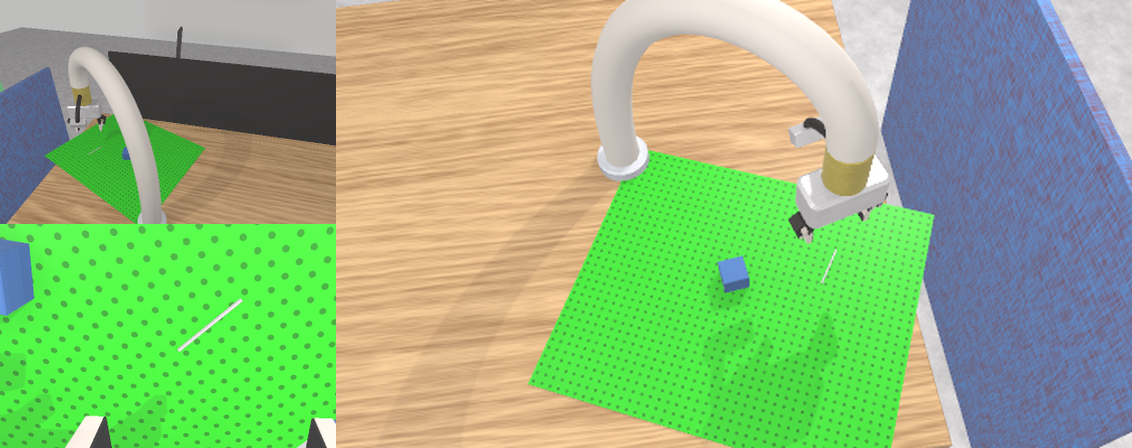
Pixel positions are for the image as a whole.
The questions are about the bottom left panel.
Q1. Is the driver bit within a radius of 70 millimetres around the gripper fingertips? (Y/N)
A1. N

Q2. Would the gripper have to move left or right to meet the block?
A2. left

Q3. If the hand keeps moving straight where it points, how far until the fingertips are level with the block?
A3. 88 millimetres

